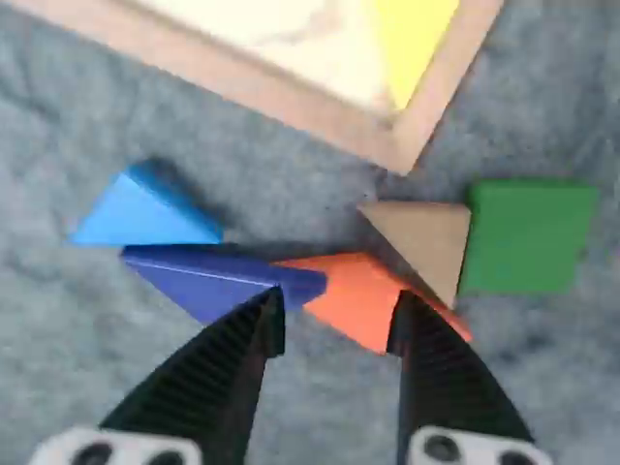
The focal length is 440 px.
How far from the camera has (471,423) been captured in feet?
0.259

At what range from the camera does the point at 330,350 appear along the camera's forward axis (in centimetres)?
16.1

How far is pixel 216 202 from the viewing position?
0.140m

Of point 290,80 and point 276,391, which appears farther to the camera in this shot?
point 276,391

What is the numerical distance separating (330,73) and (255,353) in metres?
0.077

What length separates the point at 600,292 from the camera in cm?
14.9

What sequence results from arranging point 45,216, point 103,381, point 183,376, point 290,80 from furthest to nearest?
point 103,381, point 45,216, point 290,80, point 183,376

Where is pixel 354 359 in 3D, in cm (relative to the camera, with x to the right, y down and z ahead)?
(1.8, 4.9, 16.2)

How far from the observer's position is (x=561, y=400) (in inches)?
6.60

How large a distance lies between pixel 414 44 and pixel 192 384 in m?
0.098

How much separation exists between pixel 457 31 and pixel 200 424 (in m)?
0.109

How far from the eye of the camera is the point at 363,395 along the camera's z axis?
168 millimetres

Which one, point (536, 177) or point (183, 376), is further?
point (536, 177)

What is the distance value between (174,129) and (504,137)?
97mm

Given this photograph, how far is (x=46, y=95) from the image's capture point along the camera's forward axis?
128 millimetres

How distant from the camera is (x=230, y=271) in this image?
0.443 ft

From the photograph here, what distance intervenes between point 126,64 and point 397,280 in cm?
10.4

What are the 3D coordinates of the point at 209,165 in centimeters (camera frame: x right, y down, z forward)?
(-2.9, -1.9, 13.5)

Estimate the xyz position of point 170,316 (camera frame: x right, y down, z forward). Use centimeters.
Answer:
(-4.7, 3.2, 15.6)

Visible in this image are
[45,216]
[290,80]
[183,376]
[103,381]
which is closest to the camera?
[183,376]

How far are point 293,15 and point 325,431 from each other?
0.491 ft

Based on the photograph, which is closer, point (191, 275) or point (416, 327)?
point (416, 327)

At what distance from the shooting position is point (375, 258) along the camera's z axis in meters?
0.146
